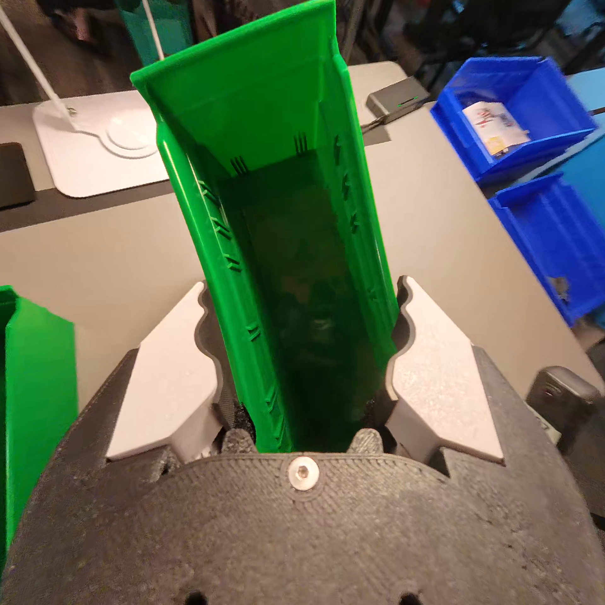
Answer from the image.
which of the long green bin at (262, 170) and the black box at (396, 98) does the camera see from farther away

the black box

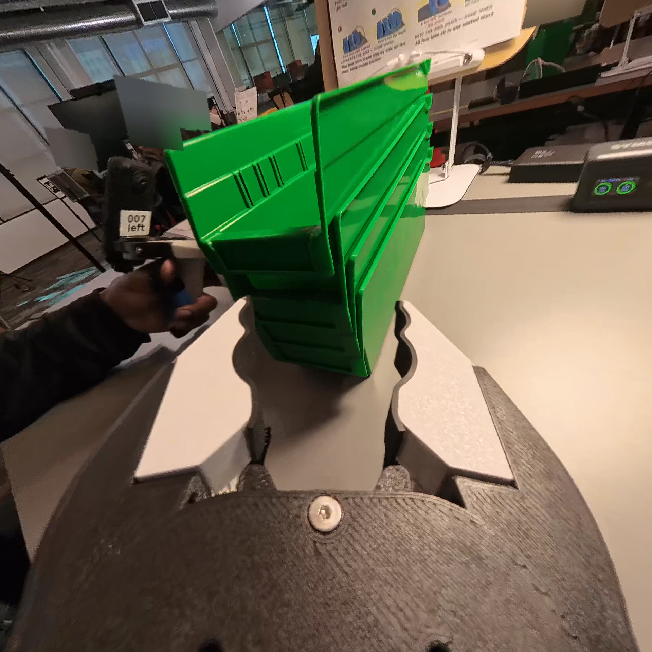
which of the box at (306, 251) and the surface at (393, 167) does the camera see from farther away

the surface at (393, 167)

